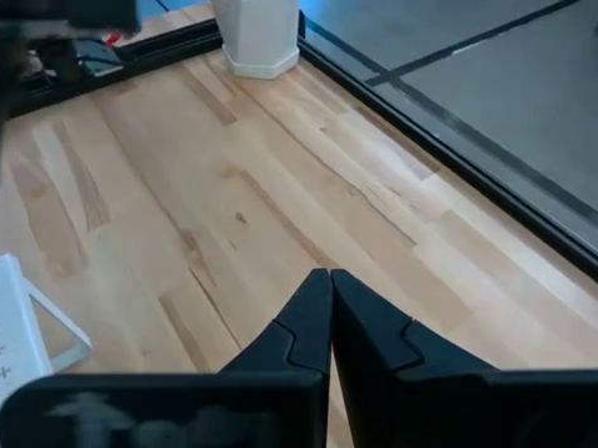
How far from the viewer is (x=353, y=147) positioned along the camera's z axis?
577mm

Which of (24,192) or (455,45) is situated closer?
(24,192)

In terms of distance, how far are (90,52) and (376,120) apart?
477 millimetres

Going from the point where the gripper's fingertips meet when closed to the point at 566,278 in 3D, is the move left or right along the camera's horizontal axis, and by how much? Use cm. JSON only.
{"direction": "right", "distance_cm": 28.7}

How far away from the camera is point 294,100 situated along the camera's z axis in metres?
0.645

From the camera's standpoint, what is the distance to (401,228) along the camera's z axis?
0.489 m

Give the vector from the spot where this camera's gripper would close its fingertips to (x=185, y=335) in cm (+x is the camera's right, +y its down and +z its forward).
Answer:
(-12.5, 9.4, 29.6)

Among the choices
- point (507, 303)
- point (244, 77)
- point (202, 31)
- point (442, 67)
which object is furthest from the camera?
point (442, 67)

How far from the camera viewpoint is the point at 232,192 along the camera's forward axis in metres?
0.524

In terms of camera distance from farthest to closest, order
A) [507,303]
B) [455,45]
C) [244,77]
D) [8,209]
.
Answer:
1. [455,45]
2. [244,77]
3. [8,209]
4. [507,303]

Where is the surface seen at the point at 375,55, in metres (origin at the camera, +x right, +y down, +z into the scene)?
(0.449, -0.991, 2.361)

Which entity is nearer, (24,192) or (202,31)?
(24,192)

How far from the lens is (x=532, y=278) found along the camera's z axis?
44.7 centimetres

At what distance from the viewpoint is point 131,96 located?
2.136 feet

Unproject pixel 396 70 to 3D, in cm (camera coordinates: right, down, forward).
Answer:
(54.9, -86.5, 226.2)

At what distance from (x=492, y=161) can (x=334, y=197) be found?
1.552 m

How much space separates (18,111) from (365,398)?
0.730m

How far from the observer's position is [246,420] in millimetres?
36

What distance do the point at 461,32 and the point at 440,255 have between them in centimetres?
254.6

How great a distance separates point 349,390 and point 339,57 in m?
2.491

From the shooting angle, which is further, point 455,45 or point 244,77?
point 455,45

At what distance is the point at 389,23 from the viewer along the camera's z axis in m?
2.608

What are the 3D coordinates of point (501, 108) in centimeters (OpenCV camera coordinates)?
(103.0, -58.7, 204.2)

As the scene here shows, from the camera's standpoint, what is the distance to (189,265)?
45.5cm

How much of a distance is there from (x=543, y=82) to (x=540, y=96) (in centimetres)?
14.6

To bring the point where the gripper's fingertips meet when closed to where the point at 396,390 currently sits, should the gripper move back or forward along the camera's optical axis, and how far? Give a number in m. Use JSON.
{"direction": "back", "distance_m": 0.052}

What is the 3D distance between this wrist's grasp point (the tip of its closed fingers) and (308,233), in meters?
0.375
